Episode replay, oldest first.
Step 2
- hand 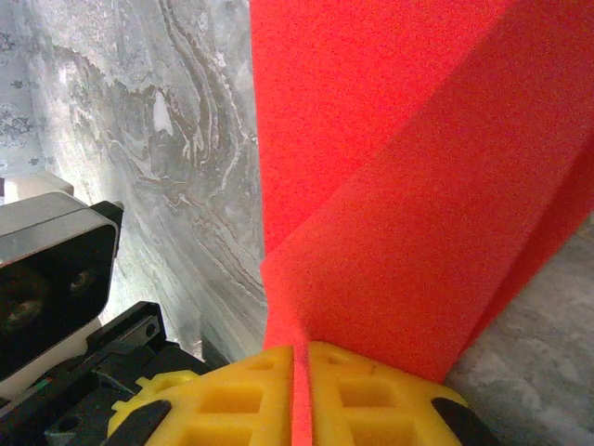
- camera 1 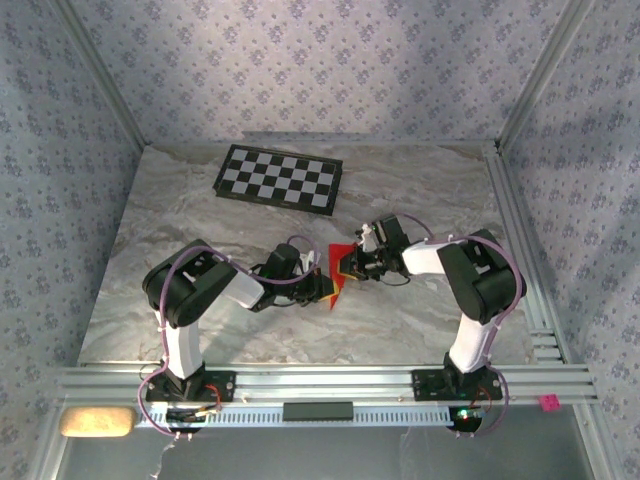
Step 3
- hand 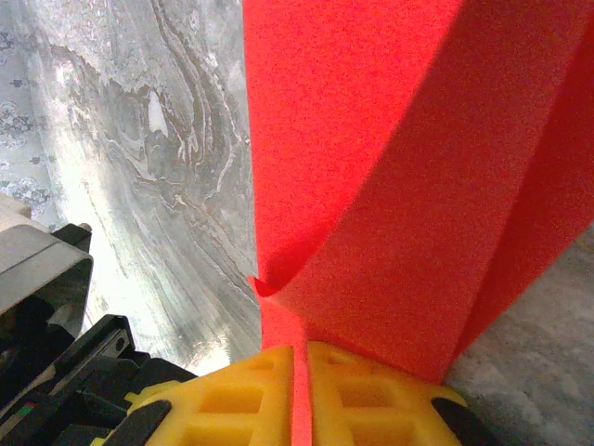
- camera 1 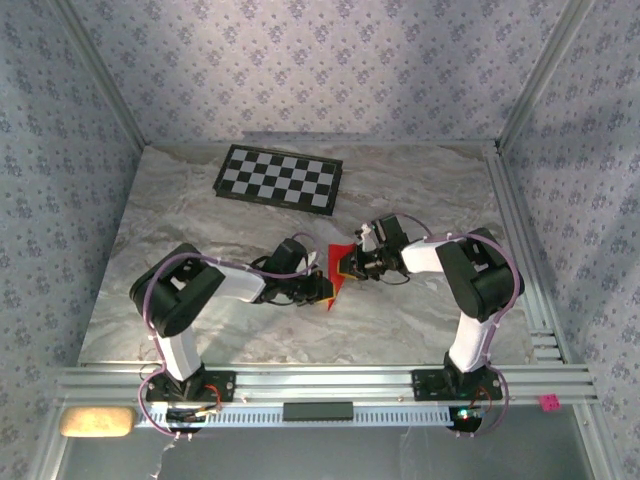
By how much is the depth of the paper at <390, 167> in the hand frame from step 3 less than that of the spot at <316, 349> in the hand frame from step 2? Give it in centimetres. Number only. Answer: 2.2
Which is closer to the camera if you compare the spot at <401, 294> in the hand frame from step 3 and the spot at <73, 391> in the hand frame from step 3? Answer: spot at <401, 294> in the hand frame from step 3
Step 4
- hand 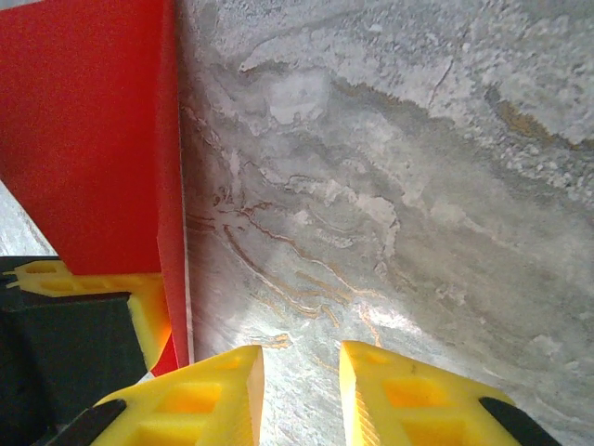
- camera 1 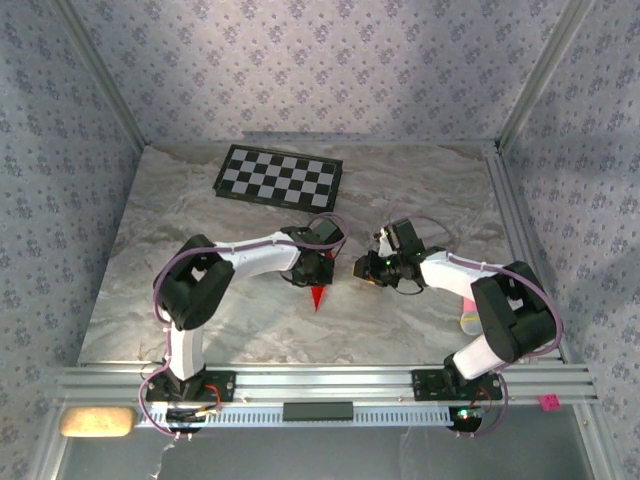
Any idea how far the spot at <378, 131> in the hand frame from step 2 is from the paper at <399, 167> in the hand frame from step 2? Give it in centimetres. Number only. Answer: 0.9
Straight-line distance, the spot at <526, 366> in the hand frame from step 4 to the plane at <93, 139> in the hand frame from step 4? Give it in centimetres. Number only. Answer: 16.0
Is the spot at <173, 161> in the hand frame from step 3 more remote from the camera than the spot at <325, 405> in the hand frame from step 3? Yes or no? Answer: yes
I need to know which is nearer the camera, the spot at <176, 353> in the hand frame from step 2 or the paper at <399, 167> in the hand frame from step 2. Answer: paper at <399, 167> in the hand frame from step 2
